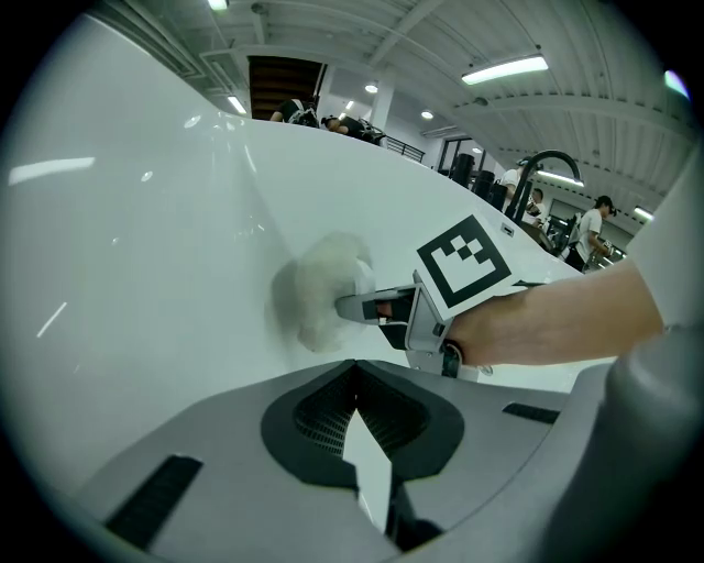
Query: Estimate the camera's range to the point at (x=279, y=190). Give it in inches.
Result: It's 7.6 inches away.
Query: Estimate depth: the point at (x=358, y=190). Give it in inches.
Result: Depth: 9.1 inches.
Query: Checking: how far is the point at (x=384, y=231) from my camera right now in inches?
Result: I'd say 10.3 inches.
Query: Where along the depth axis is the point at (x=480, y=258), counting from the camera in inches?
Result: 3.6 inches or so.
Query: Tell me the distance between the camera and the point at (x=348, y=164). Give it in inches.
Result: 8.5 inches, roughly.
Query: How far does the point at (x=474, y=261) sit from the point at (x=384, y=231) in inches?
Result: Roughly 7.2 inches in a straight line.
Query: As seen in the photo, which lies farther from the camera: the point at (x=474, y=261) or the point at (x=332, y=154)?
Result: I'd go with the point at (x=332, y=154).
